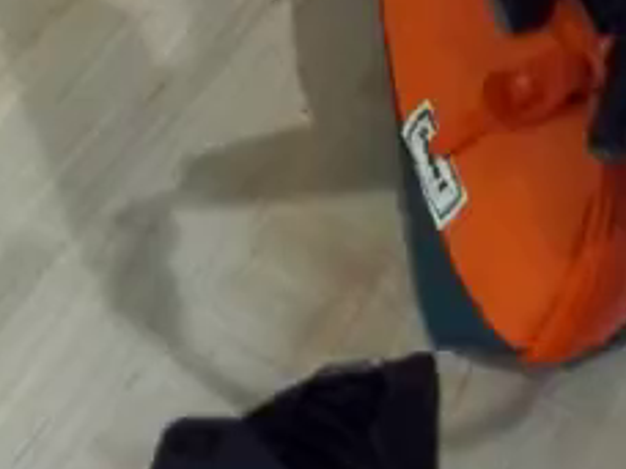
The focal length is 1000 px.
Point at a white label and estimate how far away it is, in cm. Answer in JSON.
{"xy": [440, 185], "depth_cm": 31.3}
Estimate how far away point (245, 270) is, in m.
0.337
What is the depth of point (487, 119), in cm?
29.0
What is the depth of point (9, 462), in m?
0.303
